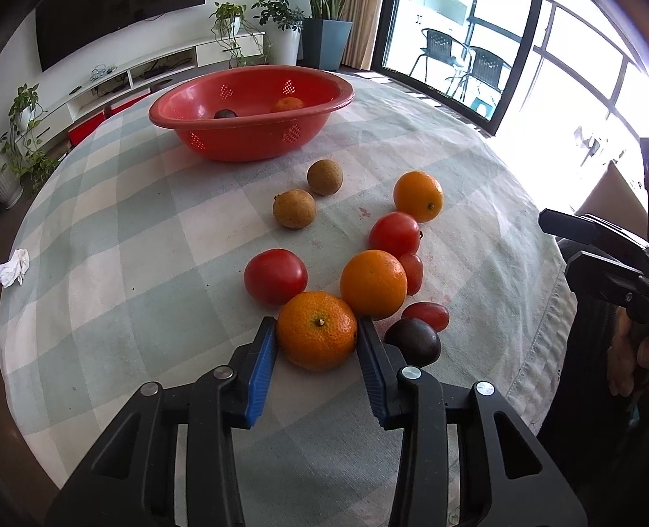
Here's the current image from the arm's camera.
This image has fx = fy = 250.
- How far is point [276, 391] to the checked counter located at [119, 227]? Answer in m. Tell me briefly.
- Somewhere around 0.172 metres.
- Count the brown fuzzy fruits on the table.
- There are two brown fuzzy fruits.
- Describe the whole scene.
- Oranges, tomatoes, two brown fuzzy fruits and a dark round item are spread over a cloth-covered table, with a red plastic bowl behind them. A black gripper reaches in from the bottom, and another gripper device is at the right edge near a person's hand. Behind the table are potted plants, a low white cabinet and a glass door leading to a bright area with chairs.
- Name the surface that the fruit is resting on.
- A table with a checked tablecloth.
